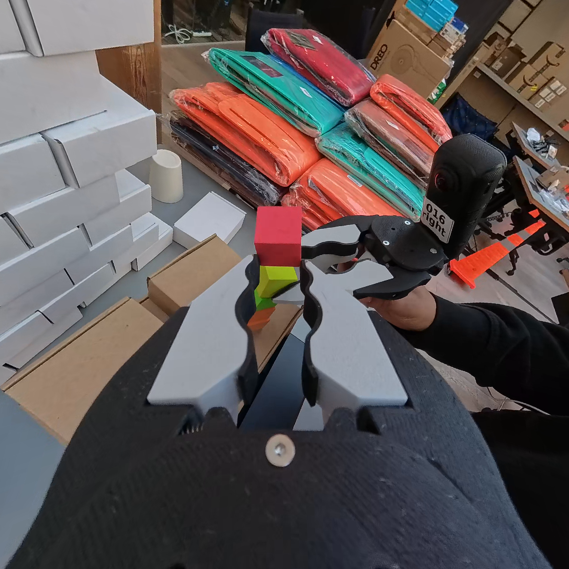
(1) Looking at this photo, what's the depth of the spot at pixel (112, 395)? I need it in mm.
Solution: About 64mm
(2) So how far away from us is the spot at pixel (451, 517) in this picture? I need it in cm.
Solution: About 4.2cm
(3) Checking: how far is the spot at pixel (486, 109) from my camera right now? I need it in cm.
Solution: About 483.1cm
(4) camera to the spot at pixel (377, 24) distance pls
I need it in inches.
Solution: About 145.2in
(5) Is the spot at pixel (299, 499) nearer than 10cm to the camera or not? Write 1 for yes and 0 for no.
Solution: 1
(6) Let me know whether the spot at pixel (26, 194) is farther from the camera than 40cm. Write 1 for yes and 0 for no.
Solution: 0
